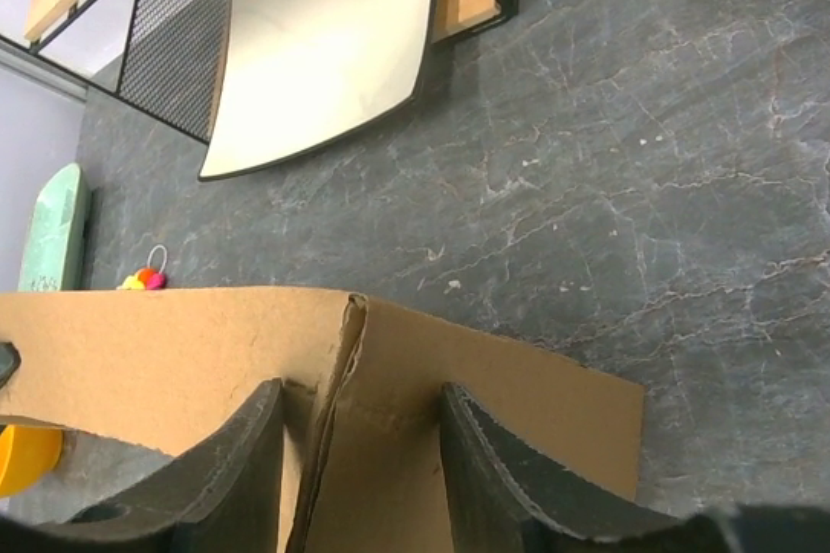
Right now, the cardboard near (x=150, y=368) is 82 millimeters from the gripper tips.
